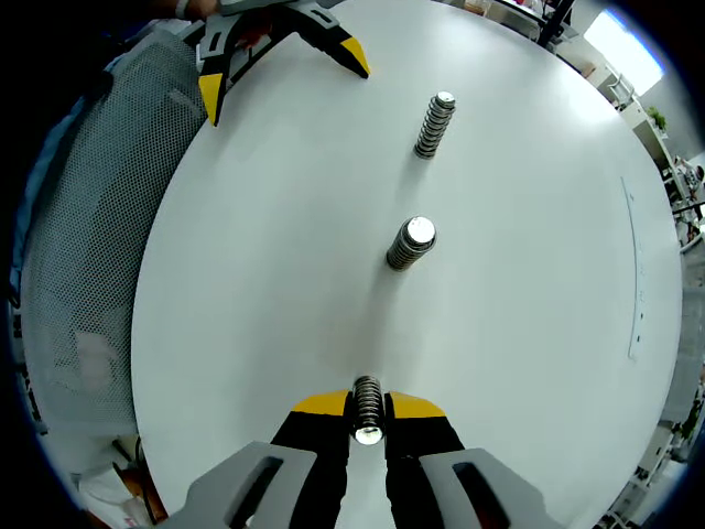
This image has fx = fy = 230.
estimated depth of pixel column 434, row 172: 157 millimetres.
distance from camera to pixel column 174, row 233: 149 millimetres.
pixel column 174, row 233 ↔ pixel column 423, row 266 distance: 203 millimetres.
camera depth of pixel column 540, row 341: 144 millimetres.
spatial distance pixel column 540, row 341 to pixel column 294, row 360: 188 millimetres.
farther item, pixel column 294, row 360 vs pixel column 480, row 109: Pixel column 480, row 109.
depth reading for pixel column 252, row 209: 152 millimetres.
